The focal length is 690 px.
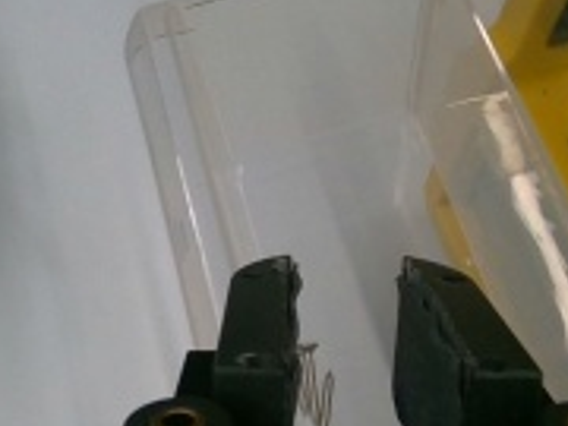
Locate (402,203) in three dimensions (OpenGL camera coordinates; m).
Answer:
(0.062, 0.004, -0.362)

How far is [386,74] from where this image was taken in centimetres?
21.6

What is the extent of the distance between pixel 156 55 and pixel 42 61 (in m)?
0.278

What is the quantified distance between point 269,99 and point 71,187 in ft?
0.638

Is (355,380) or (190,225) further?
(355,380)

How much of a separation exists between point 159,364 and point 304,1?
205mm

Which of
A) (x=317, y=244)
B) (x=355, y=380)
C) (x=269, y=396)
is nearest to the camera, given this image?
(x=269, y=396)

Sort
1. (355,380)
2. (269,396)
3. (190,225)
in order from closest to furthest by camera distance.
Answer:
(269,396) → (190,225) → (355,380)

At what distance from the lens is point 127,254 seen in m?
0.352

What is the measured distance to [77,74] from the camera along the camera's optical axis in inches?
15.89

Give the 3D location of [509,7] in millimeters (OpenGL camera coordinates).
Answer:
(67, 60, -208)

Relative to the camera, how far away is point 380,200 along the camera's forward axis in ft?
1.189

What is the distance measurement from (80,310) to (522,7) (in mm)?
242

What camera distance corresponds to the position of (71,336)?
1.091 feet

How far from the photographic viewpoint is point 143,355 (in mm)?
328

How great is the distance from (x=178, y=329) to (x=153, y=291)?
0.080ft

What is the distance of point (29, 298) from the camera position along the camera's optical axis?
1.122ft

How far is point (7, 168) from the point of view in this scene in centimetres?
37.6

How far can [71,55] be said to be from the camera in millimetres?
410

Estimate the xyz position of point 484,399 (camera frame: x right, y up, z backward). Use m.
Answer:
(0.021, -0.020, -0.072)

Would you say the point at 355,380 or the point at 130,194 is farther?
the point at 130,194

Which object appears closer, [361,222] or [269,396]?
[269,396]

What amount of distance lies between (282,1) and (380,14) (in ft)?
0.101
